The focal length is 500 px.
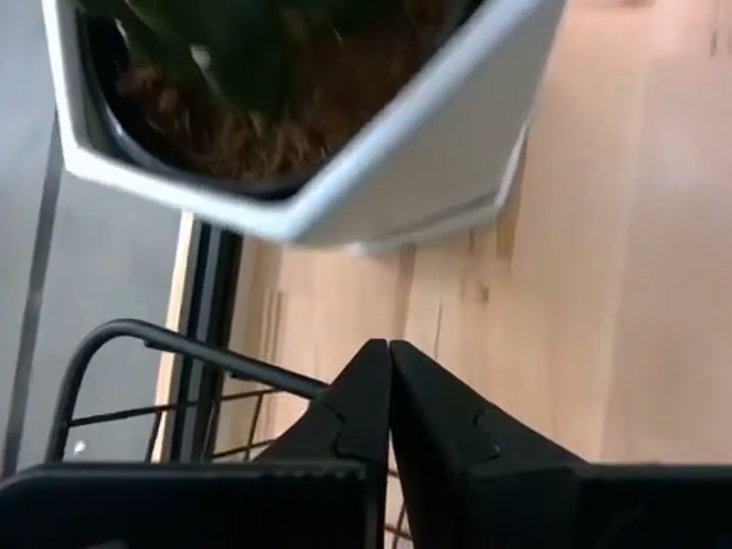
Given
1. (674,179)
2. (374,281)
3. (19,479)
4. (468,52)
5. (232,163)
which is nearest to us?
(19,479)

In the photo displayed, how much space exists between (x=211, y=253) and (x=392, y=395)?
0.643 ft

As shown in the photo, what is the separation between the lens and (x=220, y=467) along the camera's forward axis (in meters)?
0.034

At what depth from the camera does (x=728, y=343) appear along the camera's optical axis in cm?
19.2

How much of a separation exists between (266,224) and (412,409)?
1.99 inches

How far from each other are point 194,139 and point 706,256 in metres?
0.194

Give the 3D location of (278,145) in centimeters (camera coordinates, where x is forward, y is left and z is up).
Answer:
(11.8, 2.1, 3.1)

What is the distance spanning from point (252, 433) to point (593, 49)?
0.244 metres

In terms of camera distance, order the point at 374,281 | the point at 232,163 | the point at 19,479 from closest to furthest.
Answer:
1. the point at 19,479
2. the point at 232,163
3. the point at 374,281

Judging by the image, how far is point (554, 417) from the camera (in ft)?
0.696

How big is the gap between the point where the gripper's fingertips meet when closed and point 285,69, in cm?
7.2

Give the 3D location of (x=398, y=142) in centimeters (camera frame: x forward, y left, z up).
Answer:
(9.7, -0.6, 2.6)

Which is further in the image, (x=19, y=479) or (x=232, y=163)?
(x=232, y=163)

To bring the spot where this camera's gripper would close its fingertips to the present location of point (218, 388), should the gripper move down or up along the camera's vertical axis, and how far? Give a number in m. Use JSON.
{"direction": "down", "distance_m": 0.040}

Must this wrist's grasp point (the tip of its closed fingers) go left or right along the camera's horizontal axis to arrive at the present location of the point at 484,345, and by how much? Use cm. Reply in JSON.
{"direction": "right", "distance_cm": 4.6}

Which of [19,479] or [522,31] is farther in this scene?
[522,31]

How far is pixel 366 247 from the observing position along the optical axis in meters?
0.244

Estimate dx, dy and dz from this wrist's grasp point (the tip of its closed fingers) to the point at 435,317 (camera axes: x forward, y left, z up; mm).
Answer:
(122, -25, 0)

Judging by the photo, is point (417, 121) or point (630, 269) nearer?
point (417, 121)

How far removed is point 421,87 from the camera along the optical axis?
93mm

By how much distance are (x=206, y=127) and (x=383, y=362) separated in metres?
0.073

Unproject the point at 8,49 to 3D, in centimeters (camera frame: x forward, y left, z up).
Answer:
(148.2, 110.7, 69.6)

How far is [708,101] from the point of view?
199 millimetres

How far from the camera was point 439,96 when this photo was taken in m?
0.093

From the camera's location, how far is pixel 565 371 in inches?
8.33

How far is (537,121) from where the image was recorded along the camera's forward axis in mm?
221

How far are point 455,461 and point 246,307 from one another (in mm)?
219
